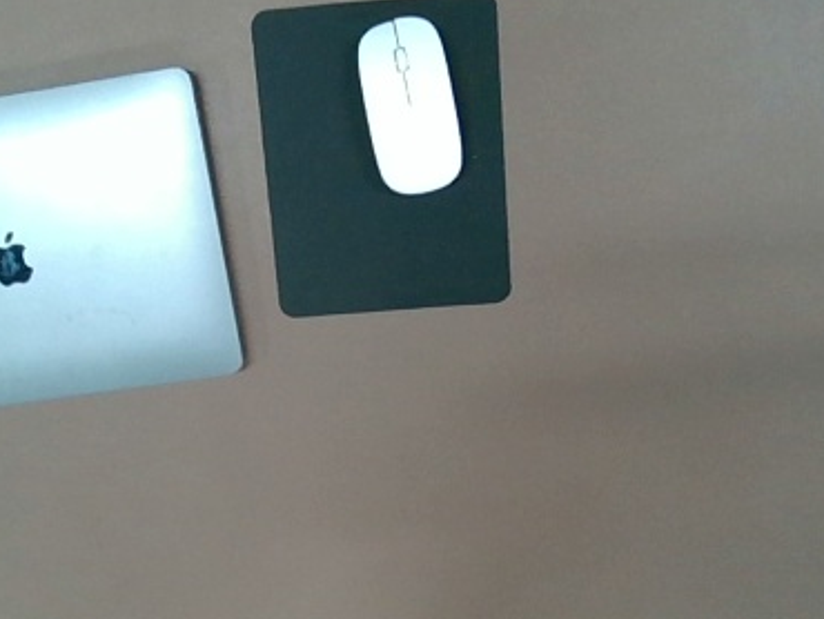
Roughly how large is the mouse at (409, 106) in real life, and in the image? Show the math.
Real size: about 11.5 cm
Opposite edges: (392, 18), (427, 193)
Size in the image = sqrt((427 - 392)^2 + (193 - 18)^2) = 178 px
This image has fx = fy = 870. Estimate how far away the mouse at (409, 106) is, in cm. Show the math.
Distance from the camera = focal length * real size / size in the image = 870 * 11.5 / 178 = 56.2 cm
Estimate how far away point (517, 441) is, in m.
0.64
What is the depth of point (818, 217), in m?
0.60
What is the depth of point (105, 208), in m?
0.60
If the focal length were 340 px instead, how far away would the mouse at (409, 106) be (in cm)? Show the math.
Distance from the camera = focal length * real size / size in the image = 340 * 11.5 / 178 = 22.0 cm
